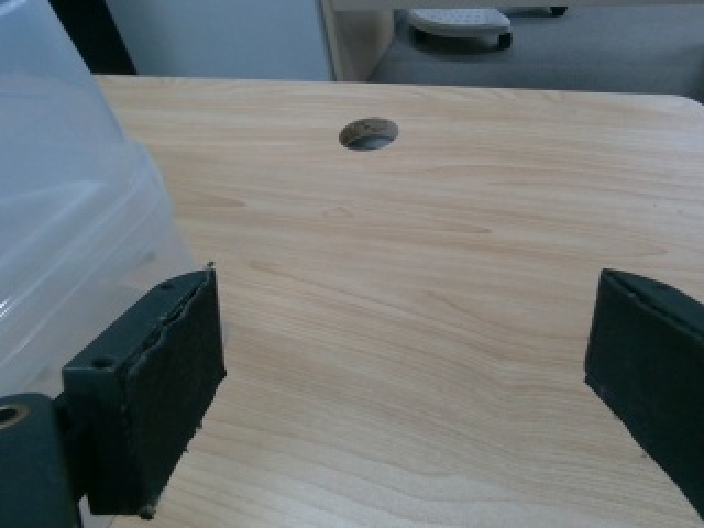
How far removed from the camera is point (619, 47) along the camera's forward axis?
157.7 cm

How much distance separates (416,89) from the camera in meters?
0.437

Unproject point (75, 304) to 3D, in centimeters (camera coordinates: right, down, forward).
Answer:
(-9.8, 1.4, 17.1)

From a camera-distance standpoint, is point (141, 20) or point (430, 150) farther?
point (141, 20)

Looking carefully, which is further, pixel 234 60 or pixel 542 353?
pixel 234 60

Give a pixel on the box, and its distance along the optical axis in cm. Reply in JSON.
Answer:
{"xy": [7, 221], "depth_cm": 15.6}

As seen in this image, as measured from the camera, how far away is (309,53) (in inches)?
57.06

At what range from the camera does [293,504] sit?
0.203 m

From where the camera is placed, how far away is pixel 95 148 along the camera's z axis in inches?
6.91

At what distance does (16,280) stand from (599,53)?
5.985ft

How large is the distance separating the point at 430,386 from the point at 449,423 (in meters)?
0.021

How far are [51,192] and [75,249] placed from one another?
0.021 meters

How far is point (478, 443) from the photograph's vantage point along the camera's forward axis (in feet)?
0.686

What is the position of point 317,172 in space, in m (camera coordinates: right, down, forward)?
(-0.026, -0.070, 0.369)

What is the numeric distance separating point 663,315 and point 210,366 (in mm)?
78

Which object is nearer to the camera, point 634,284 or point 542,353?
point 634,284

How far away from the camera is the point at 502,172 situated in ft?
1.106

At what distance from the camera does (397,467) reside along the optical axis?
0.207 m
